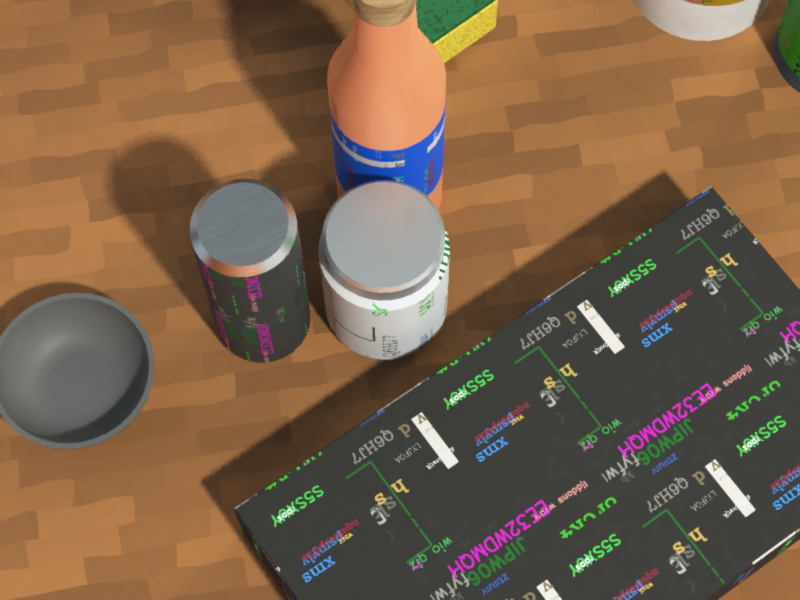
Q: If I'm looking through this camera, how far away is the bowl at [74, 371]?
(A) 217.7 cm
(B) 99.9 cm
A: B
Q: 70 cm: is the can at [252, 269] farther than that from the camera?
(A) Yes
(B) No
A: A
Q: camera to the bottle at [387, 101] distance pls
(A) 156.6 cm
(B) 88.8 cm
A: B
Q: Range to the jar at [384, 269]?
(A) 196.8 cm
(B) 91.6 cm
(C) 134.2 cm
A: B
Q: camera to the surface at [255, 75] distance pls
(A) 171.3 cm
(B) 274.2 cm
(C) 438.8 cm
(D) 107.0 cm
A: D
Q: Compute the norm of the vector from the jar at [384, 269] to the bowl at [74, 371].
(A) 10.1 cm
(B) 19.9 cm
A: B
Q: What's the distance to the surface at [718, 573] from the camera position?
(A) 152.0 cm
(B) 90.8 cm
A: B
